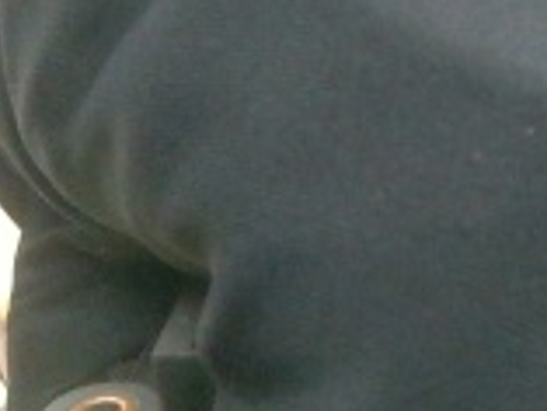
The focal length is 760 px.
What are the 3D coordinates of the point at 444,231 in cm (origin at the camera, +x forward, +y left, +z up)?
(5.6, -1.3, -0.2)

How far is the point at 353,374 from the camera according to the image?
58 millimetres

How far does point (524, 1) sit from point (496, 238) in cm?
1.8

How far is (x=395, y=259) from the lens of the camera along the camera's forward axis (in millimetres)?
57

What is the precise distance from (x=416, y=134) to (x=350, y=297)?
0.014 metres

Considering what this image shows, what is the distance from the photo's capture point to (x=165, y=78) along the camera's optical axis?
6.7cm

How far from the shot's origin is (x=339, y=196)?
59 millimetres

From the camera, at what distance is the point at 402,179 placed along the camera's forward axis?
57 millimetres

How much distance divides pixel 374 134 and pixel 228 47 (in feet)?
0.049

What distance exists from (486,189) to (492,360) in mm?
13

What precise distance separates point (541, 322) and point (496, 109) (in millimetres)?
16

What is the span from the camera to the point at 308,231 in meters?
0.060

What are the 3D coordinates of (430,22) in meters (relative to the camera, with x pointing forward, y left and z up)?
(0.057, -0.012, 0.014)

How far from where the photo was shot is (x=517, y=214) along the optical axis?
0.054 meters

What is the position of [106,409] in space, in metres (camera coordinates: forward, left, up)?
(0.084, 0.018, -0.022)

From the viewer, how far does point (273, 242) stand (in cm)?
6.1

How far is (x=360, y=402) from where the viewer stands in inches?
2.27
